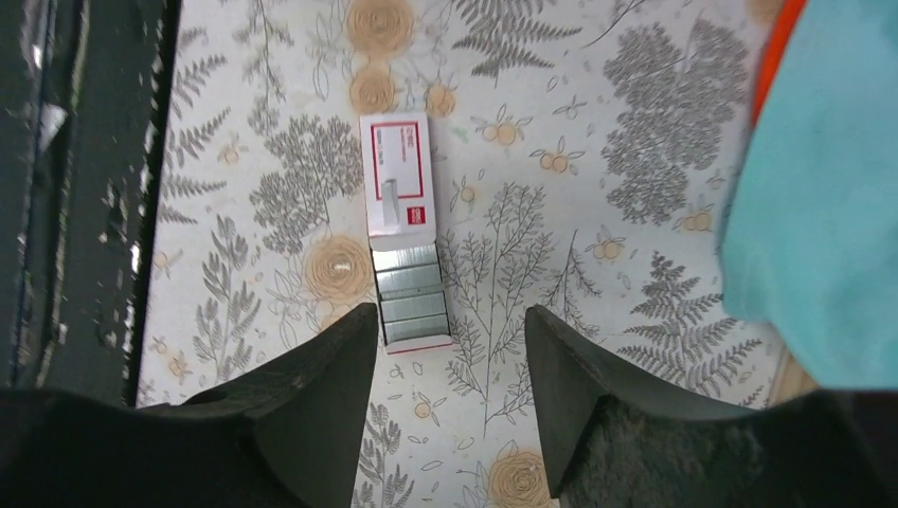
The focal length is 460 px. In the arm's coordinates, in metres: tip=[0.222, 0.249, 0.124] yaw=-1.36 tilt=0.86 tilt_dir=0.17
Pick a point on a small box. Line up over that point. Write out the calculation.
Small box: at (400, 209)
Where the gripper would land: (443, 287)
Offset right in the picture ≈ -0.024 m
Offset up in the picture ≈ 0.045 m
Picture right, in the arm's axes = (cos(yaw), sin(yaw)) = (cos(-1.36), sin(-1.36)) = (0.209, -0.978)
Picture up, in the arm's axes = (-sin(yaw), cos(yaw)) = (0.978, 0.209)
Move = offset right · picture right + offset up · picture up = -0.024 · (0.209, -0.978) + 0.045 · (0.978, 0.209) = (0.039, 0.033) m
Goal = tip + move = (0.222, 0.249) + (0.039, 0.033) = (0.261, 0.282) m
Distance to move = √(0.039² + 0.033²) = 0.051 m
Lined up before the move (within 0.02 m)? 0.051 ≥ 0.02, so no
